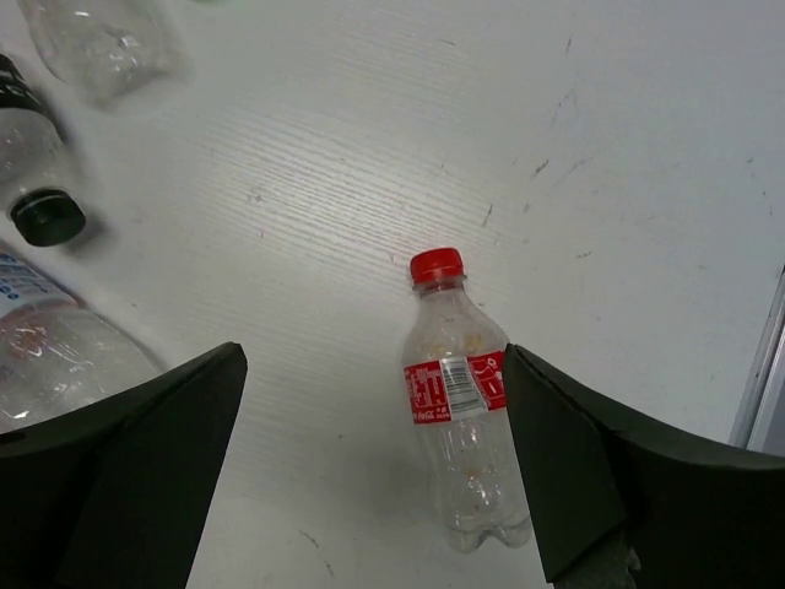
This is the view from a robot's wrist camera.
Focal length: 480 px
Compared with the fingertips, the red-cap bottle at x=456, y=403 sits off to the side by 38 millimeters right.
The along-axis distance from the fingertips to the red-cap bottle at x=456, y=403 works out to 30 millimeters.
